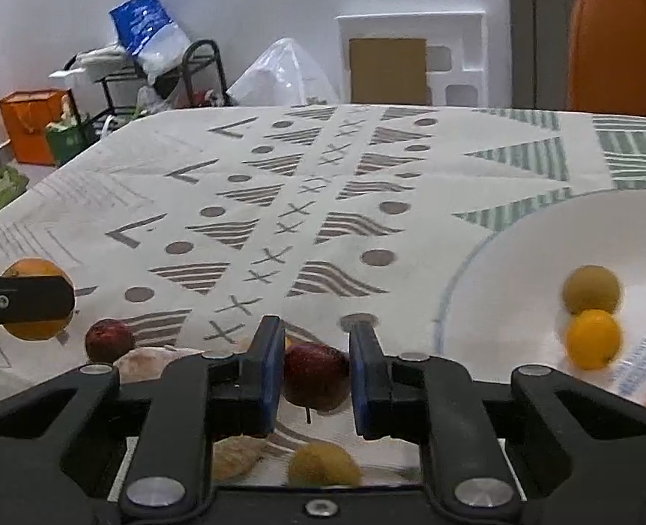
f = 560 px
what depth is point (x=564, y=56) at
Use centimeters.
Answer:
145.6 cm
Which is closer to where the photo was taken from, point (x=137, y=159) or point (x=380, y=283)?
Answer:
Point (x=380, y=283)
Could you tell me how far apart point (x=137, y=159) and point (x=81, y=157) really are? Use centimeters.
Answer:
7.5 cm
Say the depth of point (x=13, y=225). Use centimeters.
Answer:
40.4 cm
If I'm looking through this camera, how far away is point (x=81, y=157)? Use centimeters.
Answer:
50.0 cm
Under 20 cm from the camera, point (x=405, y=124)? True or false?
Answer:
False
From the camera, how far is point (x=49, y=300)? Use centimeters.
Answer:
17.6 cm
